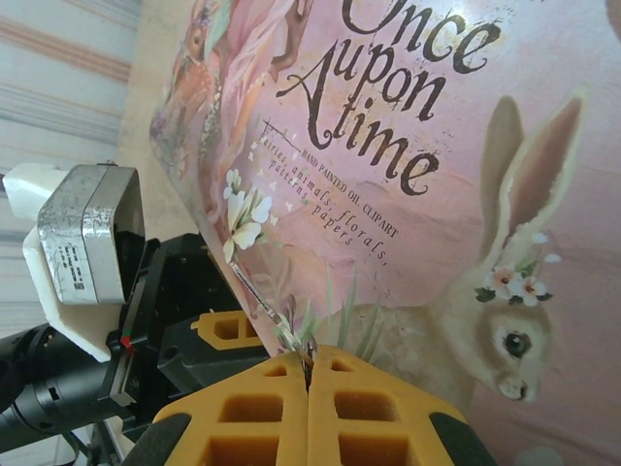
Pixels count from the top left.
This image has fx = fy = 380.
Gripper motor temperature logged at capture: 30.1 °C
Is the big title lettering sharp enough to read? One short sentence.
Yes, the large title text is clear enough to read.
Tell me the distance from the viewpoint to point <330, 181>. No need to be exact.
11 centimetres
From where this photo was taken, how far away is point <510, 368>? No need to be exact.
8 centimetres
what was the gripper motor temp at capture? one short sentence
The gripper motor temperature was 30.1 °C.
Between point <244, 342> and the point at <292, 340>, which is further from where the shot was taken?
Point <244, 342>
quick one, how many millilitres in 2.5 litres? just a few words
2500 millilitres
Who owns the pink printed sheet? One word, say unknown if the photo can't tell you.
Unknown
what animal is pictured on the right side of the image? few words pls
a rabbit with flowers
